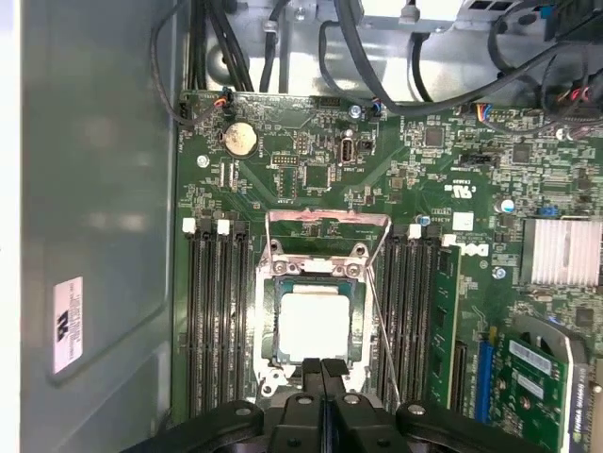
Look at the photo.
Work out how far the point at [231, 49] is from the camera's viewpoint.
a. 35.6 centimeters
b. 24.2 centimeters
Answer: b. 24.2 centimeters
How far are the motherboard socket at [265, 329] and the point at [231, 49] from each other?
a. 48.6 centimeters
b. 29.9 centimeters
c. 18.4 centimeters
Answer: c. 18.4 centimeters
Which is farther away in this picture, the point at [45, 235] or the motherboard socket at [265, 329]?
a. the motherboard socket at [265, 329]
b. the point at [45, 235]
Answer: a. the motherboard socket at [265, 329]
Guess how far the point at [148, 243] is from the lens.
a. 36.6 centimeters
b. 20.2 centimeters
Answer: b. 20.2 centimeters
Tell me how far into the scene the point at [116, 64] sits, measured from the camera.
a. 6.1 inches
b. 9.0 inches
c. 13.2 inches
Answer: a. 6.1 inches
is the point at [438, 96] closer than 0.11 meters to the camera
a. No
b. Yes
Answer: a. No
